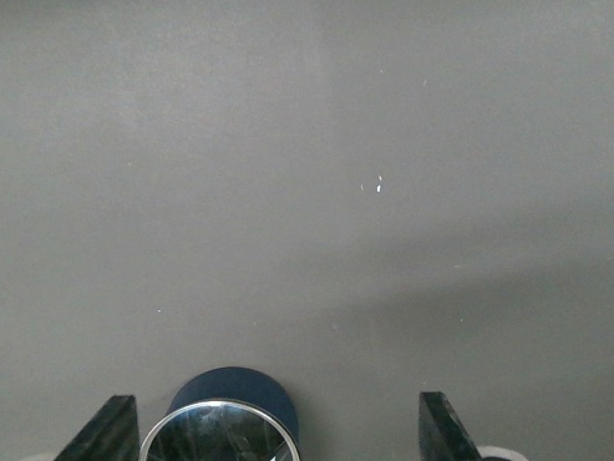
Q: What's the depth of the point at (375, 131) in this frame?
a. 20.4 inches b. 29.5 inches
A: a
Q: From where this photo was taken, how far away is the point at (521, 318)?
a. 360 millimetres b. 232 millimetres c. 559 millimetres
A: c
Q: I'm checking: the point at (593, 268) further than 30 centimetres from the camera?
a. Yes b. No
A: a
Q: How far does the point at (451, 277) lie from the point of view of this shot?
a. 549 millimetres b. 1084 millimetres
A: a
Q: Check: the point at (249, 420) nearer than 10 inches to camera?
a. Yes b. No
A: b
